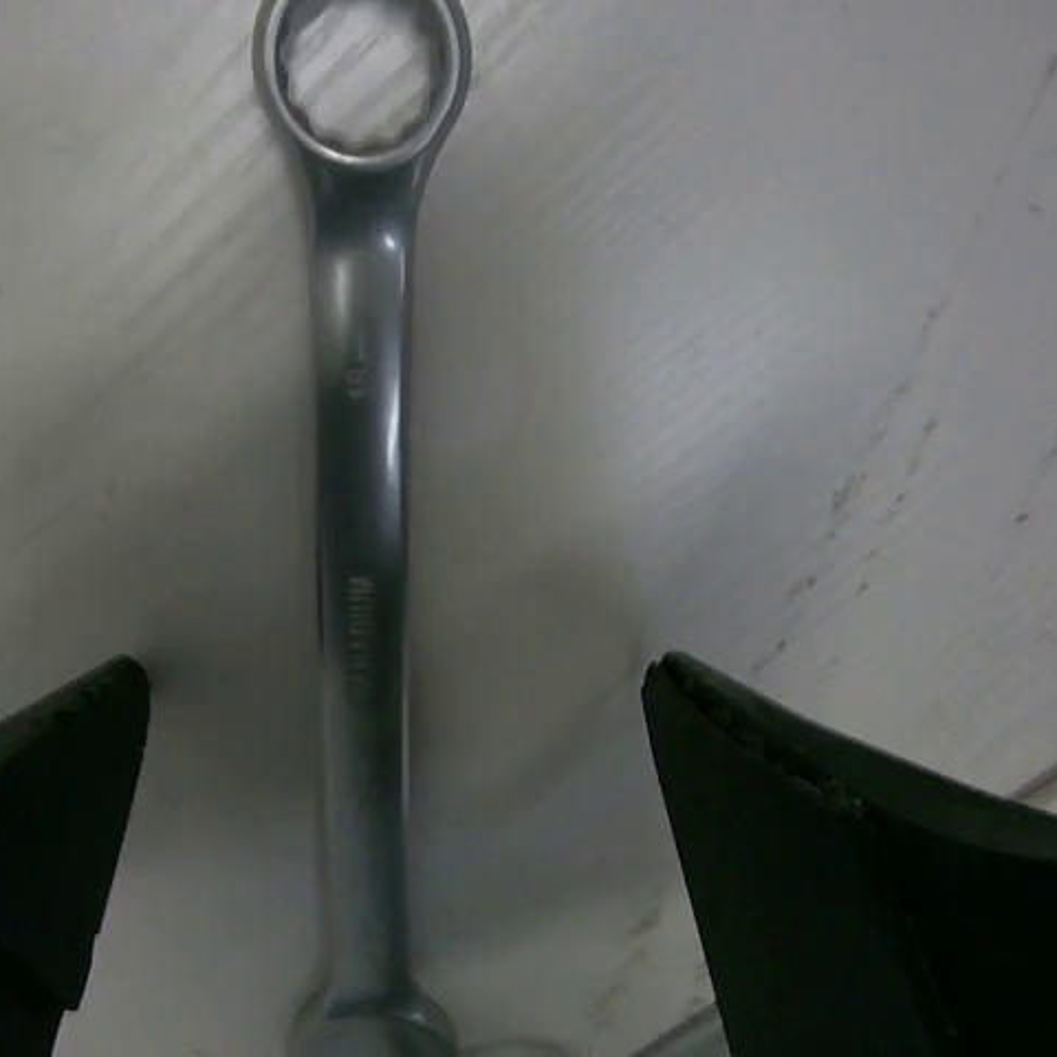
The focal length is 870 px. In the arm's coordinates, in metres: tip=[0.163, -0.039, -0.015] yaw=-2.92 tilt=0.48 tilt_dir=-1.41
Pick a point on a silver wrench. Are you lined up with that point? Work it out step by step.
Silver wrench: at (373, 1011)
Going straight down, the gripper lands at: (393, 670)
Error right in the image ≈ -0.005 m
Error up in the image ≈ -0.074 m
Image right, in the arm's axes = (cos(yaw), sin(yaw)) = (cos(-2.92), sin(-2.92)) = (-0.976, -0.220)
Image up, in the arm's axes = (-sin(yaw), cos(yaw)) = (0.220, -0.976)
Move = error right · image right + error up · image up = -0.005 · (-0.976, -0.220) + (-0.074) · (0.220, -0.976) = (-0.011, 0.073) m
Goal = tip + move = (0.163, -0.039) + (-0.011, 0.073) = (0.152, 0.034) m
Distance to move = √((-0.011)² + 0.073²) = 0.074 m
Lined up (within 0.02 m)? 0.074 ≥ 0.02, so no
